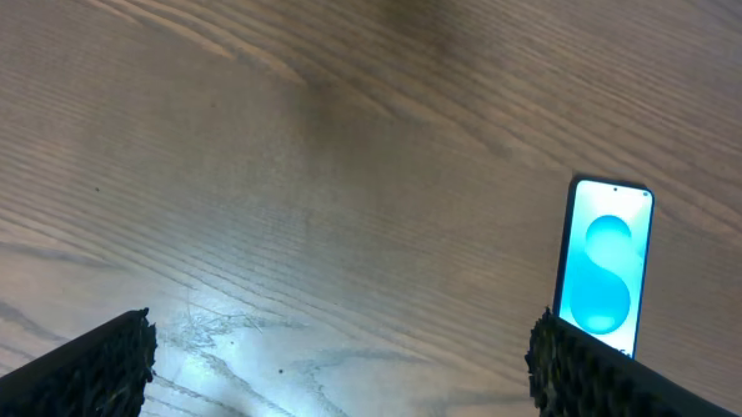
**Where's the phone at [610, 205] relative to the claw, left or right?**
Right

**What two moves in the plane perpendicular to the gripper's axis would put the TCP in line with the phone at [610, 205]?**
Right 227mm, down 89mm

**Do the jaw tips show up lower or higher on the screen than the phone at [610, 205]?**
Lower

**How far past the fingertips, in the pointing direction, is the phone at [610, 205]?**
235mm

